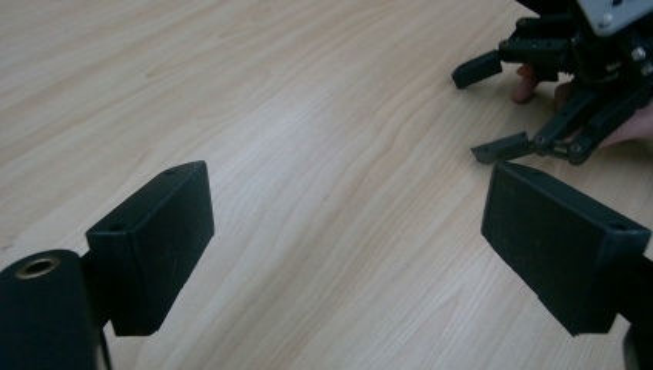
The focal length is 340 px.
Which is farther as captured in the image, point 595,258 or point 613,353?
point 613,353

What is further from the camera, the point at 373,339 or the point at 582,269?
the point at 373,339

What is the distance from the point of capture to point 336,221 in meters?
0.245

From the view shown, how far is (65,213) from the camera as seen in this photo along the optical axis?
0.225 metres

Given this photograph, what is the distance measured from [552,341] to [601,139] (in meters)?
0.143

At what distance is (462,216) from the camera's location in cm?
25.9

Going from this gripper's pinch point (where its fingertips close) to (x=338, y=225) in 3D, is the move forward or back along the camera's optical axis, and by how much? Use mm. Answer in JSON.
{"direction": "forward", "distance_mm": 132}

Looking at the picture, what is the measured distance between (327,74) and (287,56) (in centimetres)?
4.2

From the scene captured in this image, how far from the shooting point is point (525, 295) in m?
0.236

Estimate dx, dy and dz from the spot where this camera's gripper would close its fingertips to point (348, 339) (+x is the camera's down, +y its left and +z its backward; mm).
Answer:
(95, -4, -98)

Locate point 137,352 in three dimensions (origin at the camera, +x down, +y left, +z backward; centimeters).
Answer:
(9.8, 11.0, -19.4)

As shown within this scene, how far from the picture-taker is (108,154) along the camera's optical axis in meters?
0.248

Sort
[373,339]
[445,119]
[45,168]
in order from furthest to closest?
[445,119], [45,168], [373,339]

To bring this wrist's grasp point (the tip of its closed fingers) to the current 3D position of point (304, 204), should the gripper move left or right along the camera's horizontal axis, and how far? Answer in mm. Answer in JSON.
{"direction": "left", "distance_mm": 26}

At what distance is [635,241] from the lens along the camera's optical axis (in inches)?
2.43

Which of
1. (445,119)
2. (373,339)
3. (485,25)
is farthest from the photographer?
(485,25)

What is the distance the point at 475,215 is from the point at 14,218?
0.325m

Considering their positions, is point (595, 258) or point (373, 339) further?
point (373, 339)

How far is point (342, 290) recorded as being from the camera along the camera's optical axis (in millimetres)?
223

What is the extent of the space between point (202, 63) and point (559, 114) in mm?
290

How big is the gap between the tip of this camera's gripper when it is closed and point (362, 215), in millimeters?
140

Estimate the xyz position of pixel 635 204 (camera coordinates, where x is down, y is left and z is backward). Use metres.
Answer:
(0.016, -0.264, -0.284)

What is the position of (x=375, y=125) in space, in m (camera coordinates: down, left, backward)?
(-0.051, -0.042, -0.288)

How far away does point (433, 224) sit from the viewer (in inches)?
9.96

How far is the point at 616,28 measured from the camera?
20.1 centimetres

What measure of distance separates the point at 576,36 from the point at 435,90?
0.111 m
